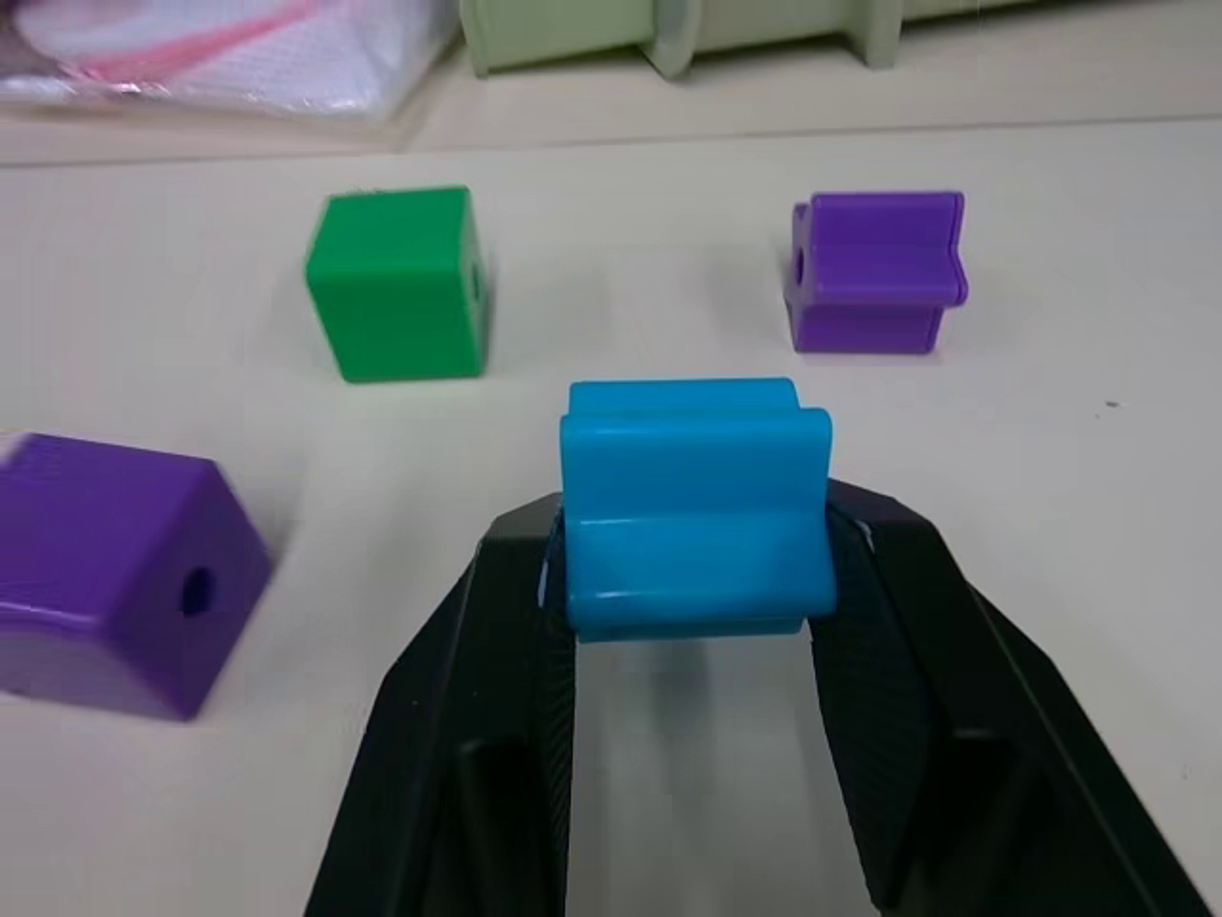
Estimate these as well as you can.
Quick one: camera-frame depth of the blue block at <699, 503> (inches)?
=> Approximately 3.4 inches
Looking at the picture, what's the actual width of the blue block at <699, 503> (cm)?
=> Approximately 3.0 centimetres
